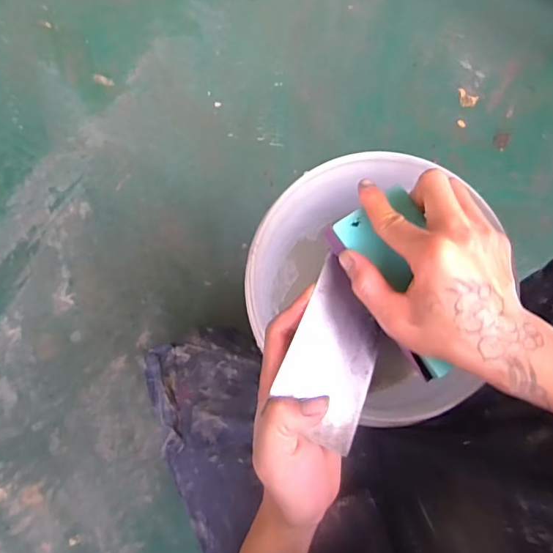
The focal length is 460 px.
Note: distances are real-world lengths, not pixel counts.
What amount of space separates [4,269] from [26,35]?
1.566 feet

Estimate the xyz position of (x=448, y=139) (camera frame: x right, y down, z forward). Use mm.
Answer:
(343, -275, 854)

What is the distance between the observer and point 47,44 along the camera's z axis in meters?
0.898

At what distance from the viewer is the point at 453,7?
90.1 cm

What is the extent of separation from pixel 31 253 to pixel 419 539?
2.422ft

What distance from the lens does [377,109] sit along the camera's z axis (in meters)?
0.861

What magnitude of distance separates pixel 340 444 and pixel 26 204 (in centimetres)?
75.8

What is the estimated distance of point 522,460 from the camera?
414mm

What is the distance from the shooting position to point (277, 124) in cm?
86.0

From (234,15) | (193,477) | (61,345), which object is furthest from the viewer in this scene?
(234,15)

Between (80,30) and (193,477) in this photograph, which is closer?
(193,477)

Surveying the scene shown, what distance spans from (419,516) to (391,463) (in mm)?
49

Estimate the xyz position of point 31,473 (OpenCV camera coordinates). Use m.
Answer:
(-0.372, 0.295, 0.779)

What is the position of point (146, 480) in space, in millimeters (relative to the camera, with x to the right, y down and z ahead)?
(-198, 309, 775)

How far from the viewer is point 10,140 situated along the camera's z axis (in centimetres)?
87.5

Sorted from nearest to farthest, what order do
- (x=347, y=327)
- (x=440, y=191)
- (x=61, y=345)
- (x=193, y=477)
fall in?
(x=440, y=191) → (x=347, y=327) → (x=193, y=477) → (x=61, y=345)

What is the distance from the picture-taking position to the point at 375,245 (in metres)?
0.329

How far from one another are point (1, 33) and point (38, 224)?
42.1 cm

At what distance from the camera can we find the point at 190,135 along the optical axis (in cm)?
85.5

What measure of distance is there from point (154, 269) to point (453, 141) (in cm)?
61.5

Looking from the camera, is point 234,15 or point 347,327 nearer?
point 347,327

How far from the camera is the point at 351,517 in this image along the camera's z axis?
45.6 cm

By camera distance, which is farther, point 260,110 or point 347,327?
point 260,110
